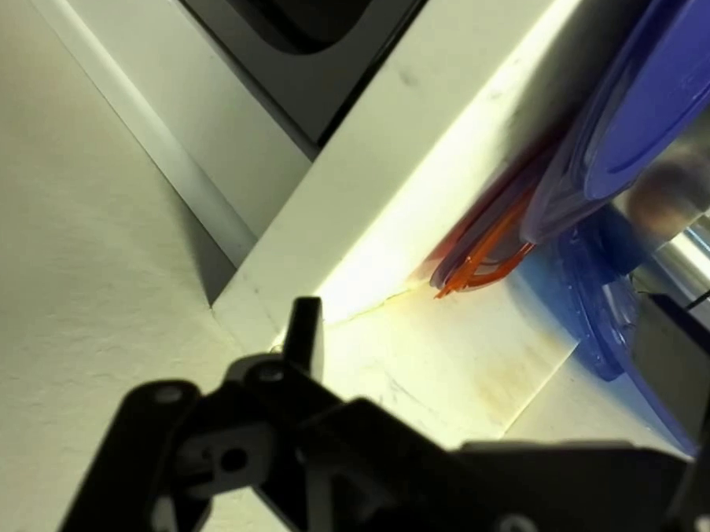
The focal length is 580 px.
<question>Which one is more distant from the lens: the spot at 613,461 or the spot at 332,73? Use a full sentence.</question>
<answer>Of the spot at 613,461 and the spot at 332,73, the more remote from the camera is the spot at 332,73.</answer>
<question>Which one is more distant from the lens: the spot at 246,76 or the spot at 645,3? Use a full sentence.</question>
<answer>Of the spot at 246,76 and the spot at 645,3, the more remote from the camera is the spot at 246,76.</answer>
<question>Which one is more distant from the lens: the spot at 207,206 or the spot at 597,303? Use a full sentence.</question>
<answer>Of the spot at 207,206 and the spot at 597,303, the more remote from the camera is the spot at 597,303.</answer>
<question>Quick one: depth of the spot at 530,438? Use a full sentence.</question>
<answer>The distance between the lens and the spot at 530,438 is 40.2cm.</answer>
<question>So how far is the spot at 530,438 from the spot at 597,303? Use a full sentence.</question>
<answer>The spot at 530,438 and the spot at 597,303 sit about 16.8cm from each other.</answer>
